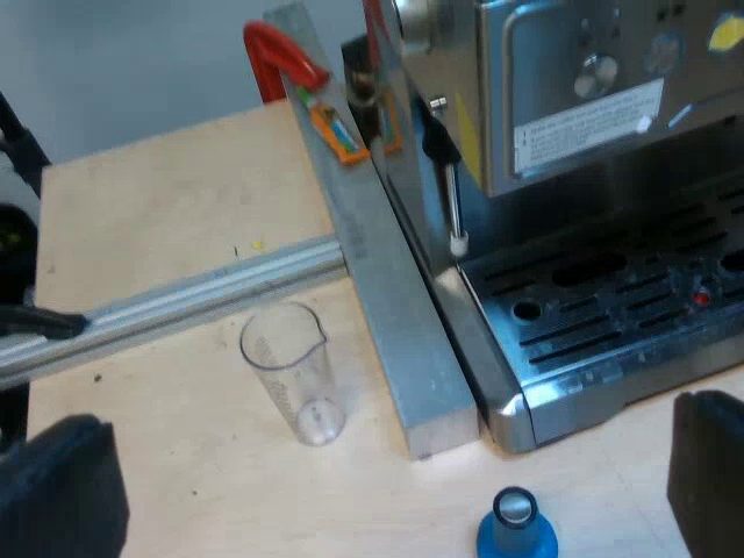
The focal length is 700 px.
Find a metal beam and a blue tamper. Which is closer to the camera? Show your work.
Metal beam: pixel (390, 314), depth ≈ 52.0 cm
Blue tamper: pixel (515, 529), depth ≈ 39.4 cm
Depths: 39.4 < 52.0
Closer: blue tamper
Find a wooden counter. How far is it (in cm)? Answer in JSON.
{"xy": [174, 198], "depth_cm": 71.6}
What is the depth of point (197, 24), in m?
1.23
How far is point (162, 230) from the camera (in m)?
0.69
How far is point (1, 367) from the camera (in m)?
0.58
